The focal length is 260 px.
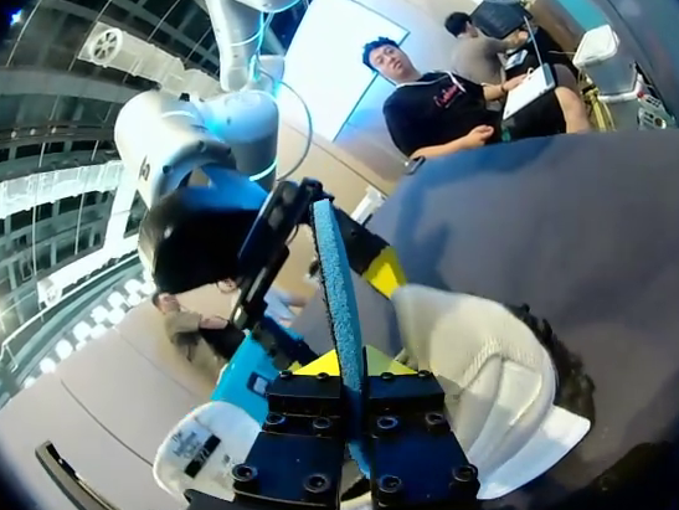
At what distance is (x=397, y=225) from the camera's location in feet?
2.00

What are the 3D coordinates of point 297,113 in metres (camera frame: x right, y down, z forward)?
(-0.375, -1.196, 1.984)

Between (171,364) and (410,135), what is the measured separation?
2296 millimetres

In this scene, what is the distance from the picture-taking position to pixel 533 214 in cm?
20.9

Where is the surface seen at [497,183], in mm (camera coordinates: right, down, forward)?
(217, -99, 307)

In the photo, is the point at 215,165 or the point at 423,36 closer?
the point at 215,165

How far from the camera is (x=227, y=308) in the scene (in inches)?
97.83

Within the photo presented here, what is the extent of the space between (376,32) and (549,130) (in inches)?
45.56

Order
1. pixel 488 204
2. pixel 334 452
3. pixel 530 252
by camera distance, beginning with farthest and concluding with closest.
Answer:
pixel 488 204 → pixel 530 252 → pixel 334 452

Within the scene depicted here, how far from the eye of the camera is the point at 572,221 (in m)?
0.15

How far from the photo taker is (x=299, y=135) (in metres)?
2.11

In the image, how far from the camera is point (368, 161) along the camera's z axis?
2110 millimetres

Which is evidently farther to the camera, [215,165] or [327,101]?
[327,101]

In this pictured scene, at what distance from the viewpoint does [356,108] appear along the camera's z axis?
168.7 cm

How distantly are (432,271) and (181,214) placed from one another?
30.6 centimetres

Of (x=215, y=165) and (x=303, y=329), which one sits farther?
(x=303, y=329)

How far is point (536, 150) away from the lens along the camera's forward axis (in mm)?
247

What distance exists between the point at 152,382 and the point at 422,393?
2.16m

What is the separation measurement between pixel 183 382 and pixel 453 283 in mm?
2151

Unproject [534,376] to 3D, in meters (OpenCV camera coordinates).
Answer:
(0.076, 0.049, 0.074)

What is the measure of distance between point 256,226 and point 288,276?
258.5cm

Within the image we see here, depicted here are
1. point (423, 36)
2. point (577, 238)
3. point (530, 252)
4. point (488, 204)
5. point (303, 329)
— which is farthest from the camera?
point (423, 36)

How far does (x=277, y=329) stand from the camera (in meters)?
0.20
